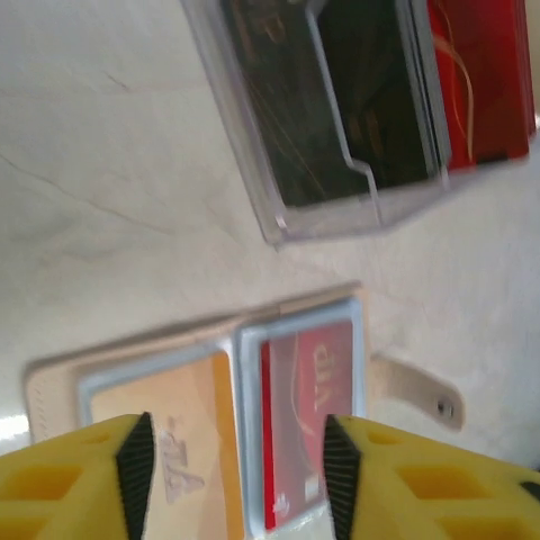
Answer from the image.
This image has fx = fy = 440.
When the red card at x=316, y=411 and the tan wallet at x=51, y=385 are compared by distance to the fingertips, the closer is the tan wallet.
In the pointing direction, the distance still to close between the jaws and the gold card at x=180, y=425 is 2.1 inches.
The arm's lateral step to align the jaws with the gold card at x=180, y=425 is 0.8 inches to the left.
